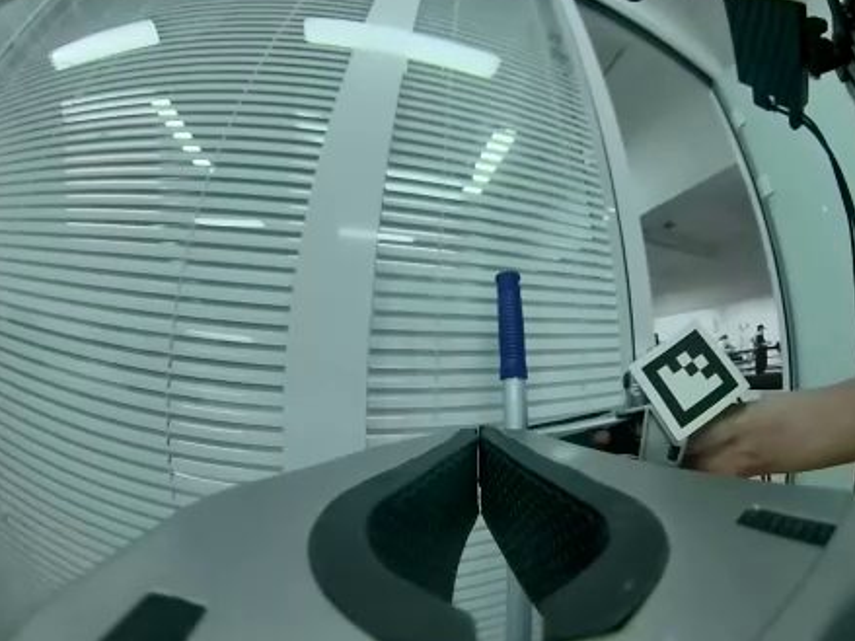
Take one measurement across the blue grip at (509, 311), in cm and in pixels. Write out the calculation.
Physical size ≈ 12.5 cm
Endpoints: (507, 271), (514, 376)
Apparent size = √((514 - 507)² + (376 - 271)²) = 105 px
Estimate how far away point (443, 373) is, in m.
0.358
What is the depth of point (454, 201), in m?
0.417
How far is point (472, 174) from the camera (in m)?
0.439
